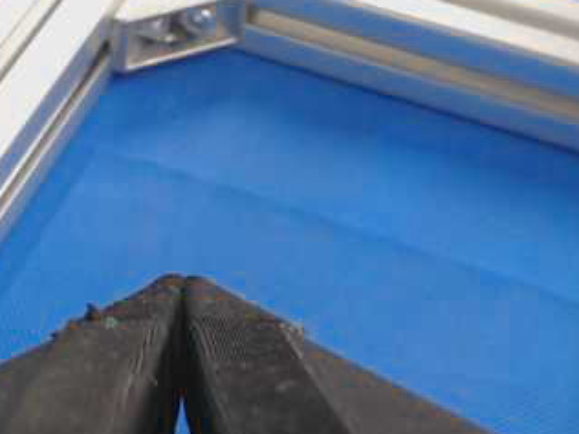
[request] For this image, determine the depth of point [226, 224]. Report lengths in inches. Just the number.
[reply] 11.8
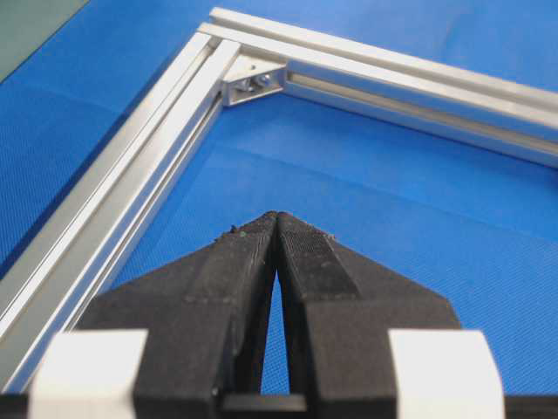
[request] For this image, determine the depth of point [27, 204]. Report lengths in inches. Just the number.
[reply] 11.1
